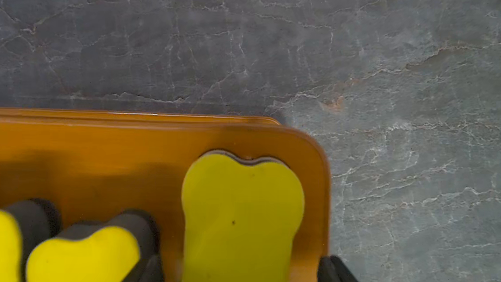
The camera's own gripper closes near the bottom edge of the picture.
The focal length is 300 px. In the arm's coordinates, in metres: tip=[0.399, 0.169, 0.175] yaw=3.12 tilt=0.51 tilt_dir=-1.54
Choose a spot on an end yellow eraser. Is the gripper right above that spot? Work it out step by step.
End yellow eraser: pixel (241, 198)
Where the gripper would land: (237, 276)
Error right in the picture ≈ 0.001 m
Error up in the picture ≈ 0.022 m
Picture right, in the arm's axes = (cos(yaw), sin(yaw)) = (cos(3.12), sin(3.12)) = (-1.000, 0.022)
Picture up, in the arm's axes = (-sin(yaw), cos(yaw)) = (-0.022, -1.000)
Move = error right · picture right + error up · picture up = 0.001 · (-1.000, 0.022) + 0.022 · (-0.022, -1.000) = (-0.001, -0.022) m
New position = tip + move = (0.399, 0.169) + (-0.001, -0.022) = (0.398, 0.147) m
Length of the move = √((-0.001)² + (-0.022)²) = 0.022 m
Lined up (within 0.02 m)? 0.022 ≥ 0.02, so no
